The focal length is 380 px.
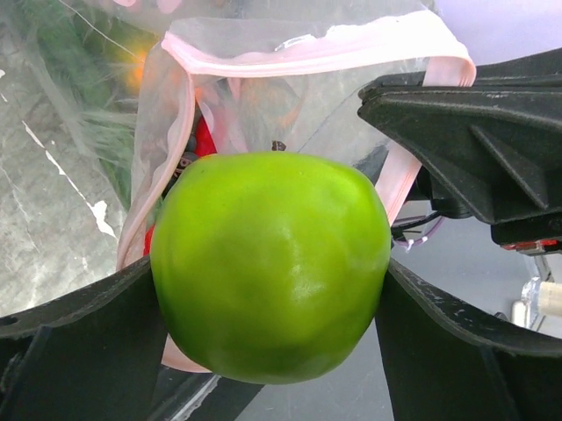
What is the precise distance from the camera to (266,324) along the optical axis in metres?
0.099

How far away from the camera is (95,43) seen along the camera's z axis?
0.332 metres

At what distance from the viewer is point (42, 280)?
31.0cm

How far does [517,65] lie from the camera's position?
0.118m

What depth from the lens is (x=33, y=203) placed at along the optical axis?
0.308 meters

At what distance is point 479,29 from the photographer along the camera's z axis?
599 mm

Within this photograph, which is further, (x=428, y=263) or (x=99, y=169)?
(x=428, y=263)

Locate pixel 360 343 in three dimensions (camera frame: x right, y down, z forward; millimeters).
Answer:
(106, 178, 501)

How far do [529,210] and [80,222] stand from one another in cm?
32.4

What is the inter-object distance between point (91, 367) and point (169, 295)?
0.091 feet

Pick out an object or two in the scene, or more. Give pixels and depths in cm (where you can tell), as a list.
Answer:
- counter (0, 193): 29.6 cm
- zip-top bag (290, 105)
- green apple (272, 228): 9.7 cm

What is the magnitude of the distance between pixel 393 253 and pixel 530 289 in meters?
0.432

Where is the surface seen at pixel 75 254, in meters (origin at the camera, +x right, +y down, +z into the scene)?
(-0.174, 0.038, 0.324)

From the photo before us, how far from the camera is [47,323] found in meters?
0.076

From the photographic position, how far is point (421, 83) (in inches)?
4.88

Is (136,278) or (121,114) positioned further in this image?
(121,114)

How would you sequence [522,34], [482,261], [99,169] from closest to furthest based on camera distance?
[99,169] → [522,34] → [482,261]
